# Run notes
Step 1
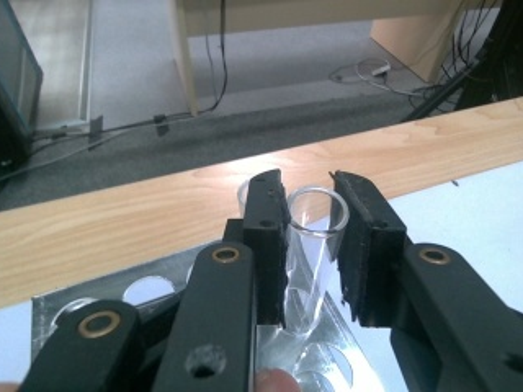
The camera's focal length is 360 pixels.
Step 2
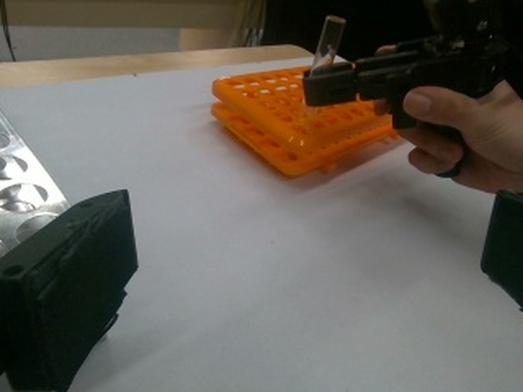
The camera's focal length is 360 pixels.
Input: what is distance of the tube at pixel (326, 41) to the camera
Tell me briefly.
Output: The tube at pixel (326, 41) sits 268mm from the camera.
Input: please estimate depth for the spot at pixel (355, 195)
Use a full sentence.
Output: The estimated depth of the spot at pixel (355, 195) from the camera is 336mm.
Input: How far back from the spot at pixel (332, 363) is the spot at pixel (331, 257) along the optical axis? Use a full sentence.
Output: Relative to the camera, the spot at pixel (331, 257) is deeper than the spot at pixel (332, 363) by 64mm.
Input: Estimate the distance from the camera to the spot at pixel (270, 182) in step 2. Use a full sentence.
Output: The spot at pixel (270, 182) in step 2 sits 324mm from the camera.
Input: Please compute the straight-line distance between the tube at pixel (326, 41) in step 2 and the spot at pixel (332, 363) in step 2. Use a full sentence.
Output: The vector from the tube at pixel (326, 41) in step 2 to the spot at pixel (332, 363) in step 2 has a length of 224mm.
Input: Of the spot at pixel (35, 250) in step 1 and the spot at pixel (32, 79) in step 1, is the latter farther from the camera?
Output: Yes.
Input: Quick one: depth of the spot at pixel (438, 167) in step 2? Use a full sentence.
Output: The camera depth at the spot at pixel (438, 167) in step 2 is 285mm.
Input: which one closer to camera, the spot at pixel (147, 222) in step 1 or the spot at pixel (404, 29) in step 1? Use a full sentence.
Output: Between the spot at pixel (147, 222) in step 1 and the spot at pixel (404, 29) in step 1, the one closer to the camera is the spot at pixel (147, 222) in step 1.
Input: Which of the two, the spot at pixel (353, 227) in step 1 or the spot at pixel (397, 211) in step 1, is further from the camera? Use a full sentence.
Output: From the camera's viewpoint, the farther of the spot at pixel (353, 227) in step 1 and the spot at pixel (397, 211) in step 1 is the spot at pixel (397, 211) in step 1.
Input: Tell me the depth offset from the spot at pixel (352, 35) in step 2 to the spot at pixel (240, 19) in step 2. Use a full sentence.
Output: Measured from the camera, the spot at pixel (240, 19) in step 2 sits behind the spot at pixel (352, 35) in step 2 by 499mm.
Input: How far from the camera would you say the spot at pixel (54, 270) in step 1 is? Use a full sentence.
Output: The camera is separated from the spot at pixel (54, 270) in step 1 by 245mm.
